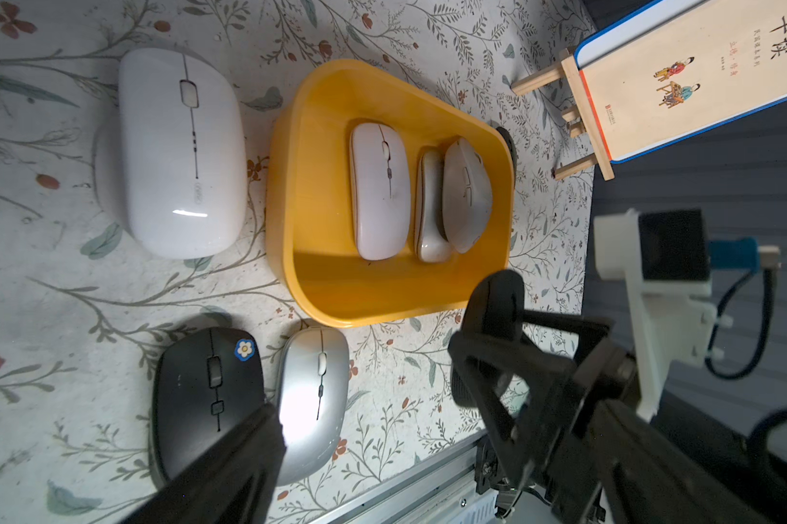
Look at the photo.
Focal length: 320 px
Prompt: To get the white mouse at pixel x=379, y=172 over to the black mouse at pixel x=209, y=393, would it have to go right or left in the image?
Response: left

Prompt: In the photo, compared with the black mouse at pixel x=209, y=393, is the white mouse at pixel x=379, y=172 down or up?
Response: up

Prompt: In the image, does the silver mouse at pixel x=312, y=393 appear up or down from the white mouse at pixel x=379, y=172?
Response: down

